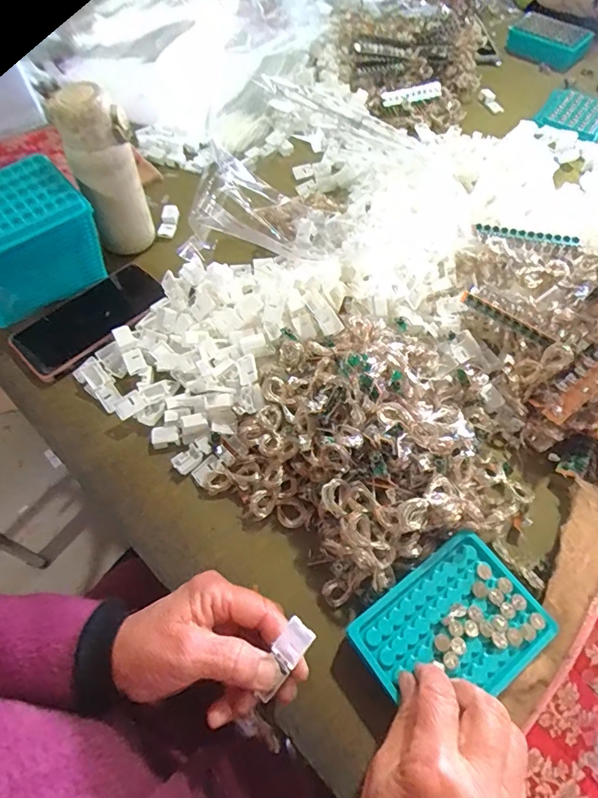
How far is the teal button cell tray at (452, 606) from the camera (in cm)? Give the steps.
Endpoints: (386, 693), (519, 581)
Actual size ≈ 13.1 cm
Size in the image = sqrt((519 - 386)^2 + (693 - 581)^2) = 174 px
Focal length ≈ 460 px
Distance from the camera = focal length * actual size / size in the image = 460 * 13.1 / 174 = 34.6 cm
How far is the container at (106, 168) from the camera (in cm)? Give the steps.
Endpoints: (73, 83), (145, 250)
Actual size ≈ 20.0 cm
Size in the image = sqrt((145 - 73)^2 + (250 - 83)^2) = 182 px
Distance from the camera = focal length * actual size / size in the image = 460 * 20.0 / 182 = 50.5 cm
